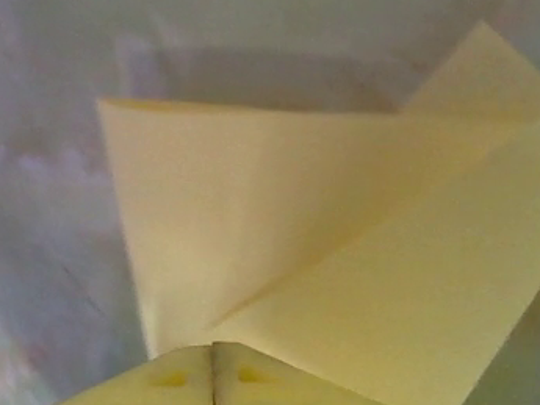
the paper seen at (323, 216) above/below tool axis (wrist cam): 0.02 m up
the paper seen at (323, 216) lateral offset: 0.02 m right
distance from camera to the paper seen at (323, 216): 0.10 m
